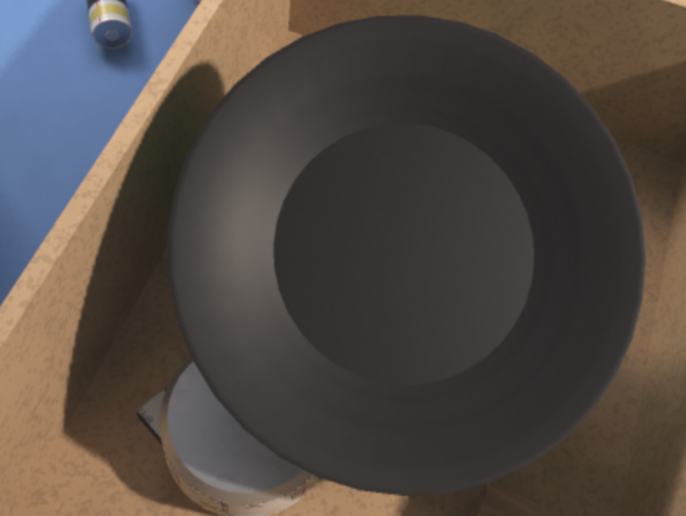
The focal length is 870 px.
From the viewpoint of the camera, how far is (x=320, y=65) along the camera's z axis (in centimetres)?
39.1

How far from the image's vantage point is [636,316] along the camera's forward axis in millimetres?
385

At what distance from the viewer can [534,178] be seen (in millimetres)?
404

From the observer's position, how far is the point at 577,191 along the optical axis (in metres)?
0.399

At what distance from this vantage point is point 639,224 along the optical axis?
38.9 cm

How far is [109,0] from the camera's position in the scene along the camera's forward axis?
56.7cm

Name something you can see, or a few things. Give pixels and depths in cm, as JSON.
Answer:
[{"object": "battery", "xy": [108, 7], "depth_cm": 56.3}, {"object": "plate", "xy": [406, 255], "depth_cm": 39.9}]

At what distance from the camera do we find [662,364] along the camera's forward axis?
0.466m

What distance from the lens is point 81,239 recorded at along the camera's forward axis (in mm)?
378

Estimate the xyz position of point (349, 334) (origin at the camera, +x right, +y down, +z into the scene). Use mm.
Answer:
(3, 34, 394)
